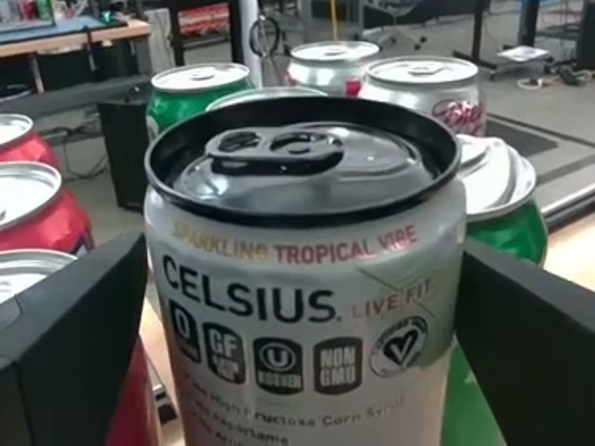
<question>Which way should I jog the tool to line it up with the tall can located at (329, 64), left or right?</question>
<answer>right</answer>
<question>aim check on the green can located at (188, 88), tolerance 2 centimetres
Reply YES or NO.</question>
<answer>NO</answer>
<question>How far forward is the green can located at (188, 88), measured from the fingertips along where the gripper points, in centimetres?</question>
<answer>~16.2 centimetres</answer>
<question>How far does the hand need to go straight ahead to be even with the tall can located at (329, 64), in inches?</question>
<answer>~7.9 inches</answer>
